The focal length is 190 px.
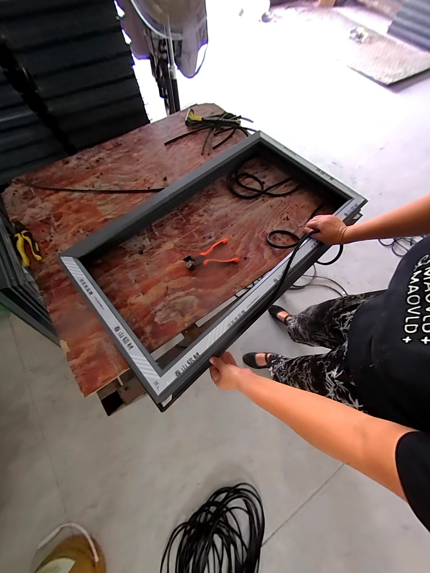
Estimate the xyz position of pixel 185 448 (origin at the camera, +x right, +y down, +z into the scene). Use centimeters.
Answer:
(-16.1, 88.0, 103.0)

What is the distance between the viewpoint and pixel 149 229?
0.667 meters

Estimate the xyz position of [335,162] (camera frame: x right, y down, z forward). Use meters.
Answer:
(1.257, -1.289, 1.971)

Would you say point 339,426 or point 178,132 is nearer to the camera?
point 339,426

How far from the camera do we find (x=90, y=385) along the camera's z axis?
0.498 metres

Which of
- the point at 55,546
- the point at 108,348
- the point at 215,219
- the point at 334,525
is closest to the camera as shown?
the point at 108,348

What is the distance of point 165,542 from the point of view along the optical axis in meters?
0.895

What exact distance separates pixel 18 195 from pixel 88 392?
30.73 inches

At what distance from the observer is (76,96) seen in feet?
3.190

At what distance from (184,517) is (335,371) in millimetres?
1150

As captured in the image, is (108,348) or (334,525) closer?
(108,348)

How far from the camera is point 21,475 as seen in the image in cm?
102.5

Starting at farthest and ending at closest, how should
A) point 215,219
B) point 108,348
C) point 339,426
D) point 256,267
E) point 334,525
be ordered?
1. point 334,525
2. point 215,219
3. point 256,267
4. point 108,348
5. point 339,426

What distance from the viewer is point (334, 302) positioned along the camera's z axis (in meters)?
0.647

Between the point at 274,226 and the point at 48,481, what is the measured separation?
5.486ft

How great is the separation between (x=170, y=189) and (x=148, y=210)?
0.358 feet

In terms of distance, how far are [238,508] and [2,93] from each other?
2263 mm

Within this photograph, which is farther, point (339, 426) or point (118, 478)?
point (118, 478)

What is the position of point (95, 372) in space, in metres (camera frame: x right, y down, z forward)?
(-0.321, 0.232, 0.509)

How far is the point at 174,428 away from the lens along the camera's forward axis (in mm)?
1059

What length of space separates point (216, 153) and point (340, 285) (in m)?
1.248

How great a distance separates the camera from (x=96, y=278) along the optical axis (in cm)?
60.0

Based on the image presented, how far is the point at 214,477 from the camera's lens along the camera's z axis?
99.9 cm
